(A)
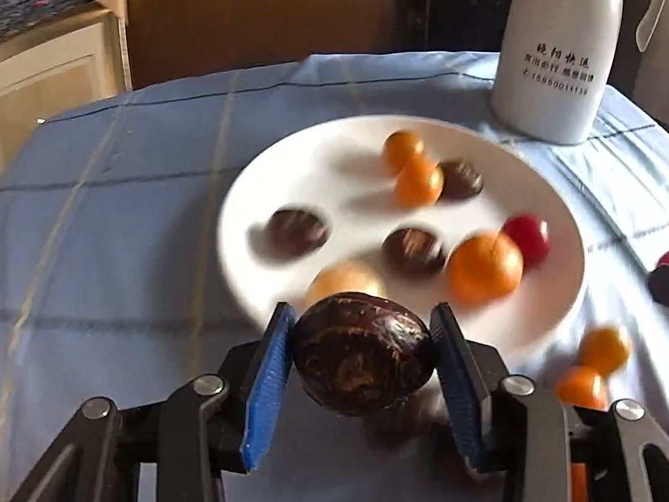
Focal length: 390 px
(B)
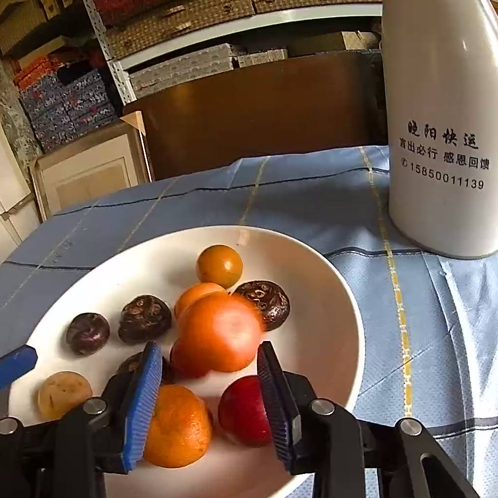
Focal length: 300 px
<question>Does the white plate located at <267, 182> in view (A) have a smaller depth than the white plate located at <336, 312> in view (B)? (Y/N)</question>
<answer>N</answer>
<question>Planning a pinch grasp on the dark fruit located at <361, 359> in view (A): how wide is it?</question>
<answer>about 1.6 inches</answer>
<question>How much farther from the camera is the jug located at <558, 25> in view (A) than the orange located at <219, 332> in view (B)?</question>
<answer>6.1 inches</answer>
